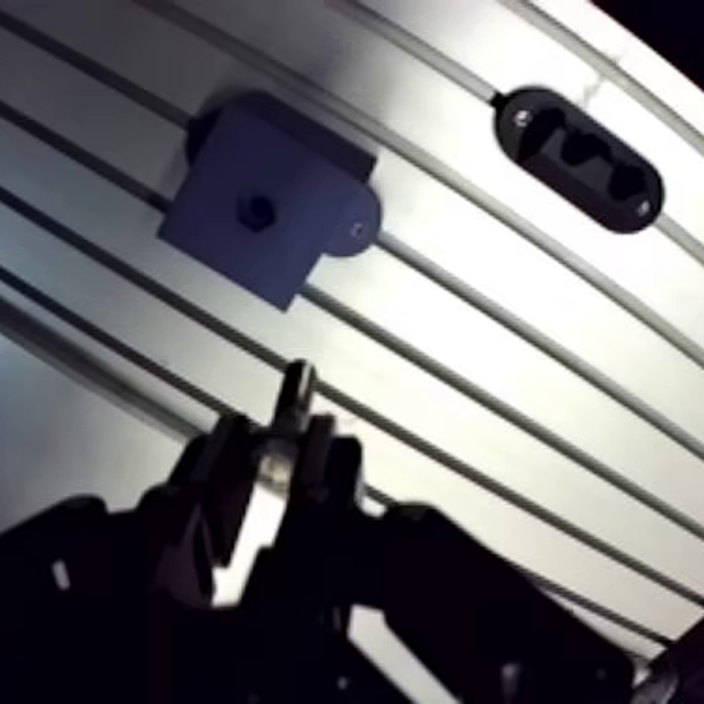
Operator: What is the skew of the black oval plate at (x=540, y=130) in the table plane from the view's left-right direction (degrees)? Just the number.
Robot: 33
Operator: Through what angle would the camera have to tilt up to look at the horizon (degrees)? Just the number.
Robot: 66
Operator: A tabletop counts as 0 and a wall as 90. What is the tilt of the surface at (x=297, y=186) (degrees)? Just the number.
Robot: 0
